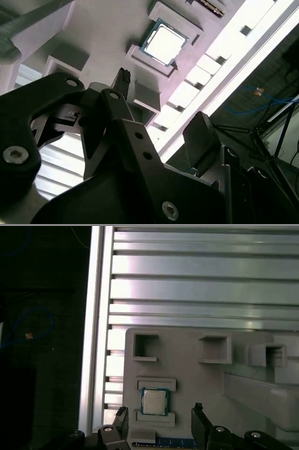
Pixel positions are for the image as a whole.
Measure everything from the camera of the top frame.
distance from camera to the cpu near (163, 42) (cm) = 22.9
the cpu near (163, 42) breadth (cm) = 3.6
